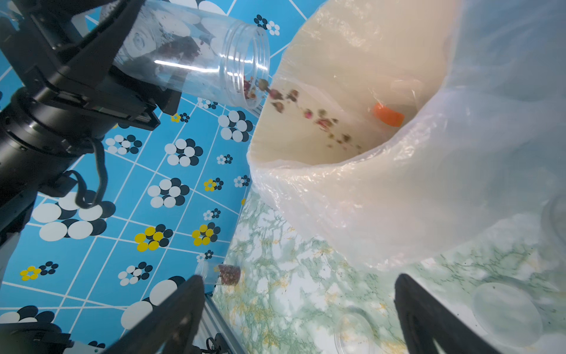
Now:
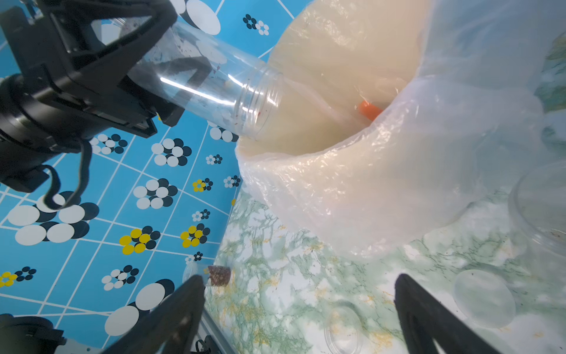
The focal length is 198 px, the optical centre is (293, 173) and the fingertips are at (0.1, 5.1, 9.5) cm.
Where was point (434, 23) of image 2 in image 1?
[464, 29]
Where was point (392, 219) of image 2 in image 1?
[412, 234]
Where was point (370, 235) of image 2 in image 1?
[387, 249]
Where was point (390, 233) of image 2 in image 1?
[408, 247]
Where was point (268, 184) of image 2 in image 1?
[281, 193]
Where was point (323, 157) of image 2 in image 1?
[340, 170]
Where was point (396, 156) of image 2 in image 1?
[419, 171]
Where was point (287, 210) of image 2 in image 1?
[299, 218]
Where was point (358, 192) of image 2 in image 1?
[376, 205]
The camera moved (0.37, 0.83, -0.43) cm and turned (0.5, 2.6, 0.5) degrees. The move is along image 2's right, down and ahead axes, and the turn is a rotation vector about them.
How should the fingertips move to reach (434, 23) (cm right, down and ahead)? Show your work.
In image 1: (464, 29)
Lens distortion: small
With the camera's turn undone = (464, 29) rotated by (-0.5, -2.6, -0.5) degrees = (447, 35)
Parallax in x = 447 − 434 = 13 px
Pixels from centre = 447 − 293 = 154 px
Depth = (focal length × move right − pixels from centre × move ahead) / parallax = (198 × 0.37 − 154 × (-0.43)) / 13 = (73.26 − (-66.22)) / 13 = 139.48 / 13 = 10.7 cm
Right of the camera ≈ 7.6 cm
Down from the camera ≈ -7.5 cm
From the fingertips = (right, down, depth) − fingertips = (7.6, -7.5, 10.7) − (0.1, 5.1, 9.5) = (7.5, -12.6, 1.2) cm
Between the fingers? no
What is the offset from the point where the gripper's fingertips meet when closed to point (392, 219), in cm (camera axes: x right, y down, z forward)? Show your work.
In image 1: (412, 234)
Lens distortion: small
With the camera's turn undone = (412, 234) rotated by (-0.5, -2.6, -0.5) degrees = (401, 233)
Parallax in y = 233 − 219 = 14 px
Pixels from centre = 233 − 173 = 60 px
Depth = (focal length × move down − pixels from centre × move ahead) / parallax = (198 × 0.83 − 60 × (-0.43)) / 14 = (164.34 − (-25.8)) / 14 = 190.14 / 14 = 13.6 cm
Right of the camera ≈ 6.8 cm
Down from the camera ≈ 2.9 cm
From the fingertips = (right, down, depth) − fingertips = (6.8, 2.9, 13.6) − (0.1, 5.1, 9.5) = (6.7, -2.2, 4.1) cm
Between the fingers? no
